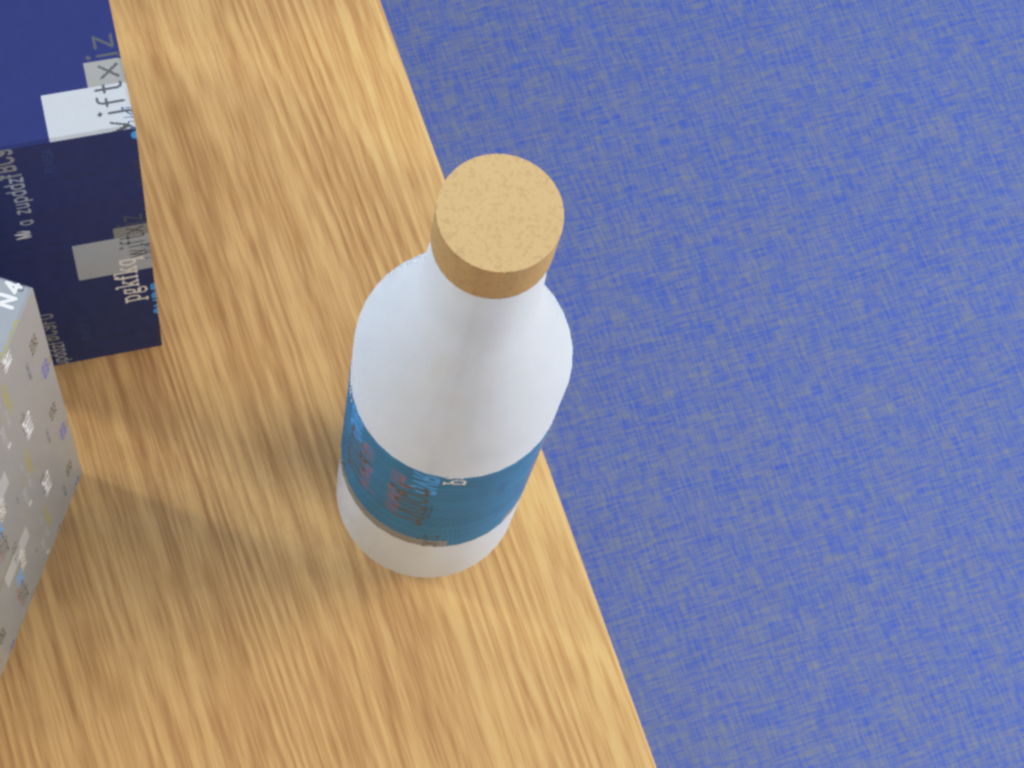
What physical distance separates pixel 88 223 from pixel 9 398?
71mm

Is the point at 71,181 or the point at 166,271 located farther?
the point at 166,271

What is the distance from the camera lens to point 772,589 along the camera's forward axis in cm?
147.2

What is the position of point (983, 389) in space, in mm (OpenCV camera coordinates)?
(341, 4, 1539)

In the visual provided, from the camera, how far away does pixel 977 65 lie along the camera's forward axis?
1.63 m

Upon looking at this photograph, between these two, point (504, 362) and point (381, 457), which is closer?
point (504, 362)

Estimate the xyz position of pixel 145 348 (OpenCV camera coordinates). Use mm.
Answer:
(-123, -12, 716)

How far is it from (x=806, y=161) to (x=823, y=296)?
10.8cm

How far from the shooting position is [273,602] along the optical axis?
2.276ft

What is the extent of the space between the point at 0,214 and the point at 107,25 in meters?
0.06

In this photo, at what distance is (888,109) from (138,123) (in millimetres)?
963

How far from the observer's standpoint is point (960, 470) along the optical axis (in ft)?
4.98

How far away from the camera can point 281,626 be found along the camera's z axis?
691 millimetres

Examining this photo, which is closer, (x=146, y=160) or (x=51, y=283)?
(x=51, y=283)

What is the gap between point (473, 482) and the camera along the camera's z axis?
1.967 feet

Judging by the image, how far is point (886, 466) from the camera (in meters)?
1.51

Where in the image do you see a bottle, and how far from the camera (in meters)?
(456,375), 0.547 meters

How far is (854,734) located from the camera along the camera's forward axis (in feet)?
4.74
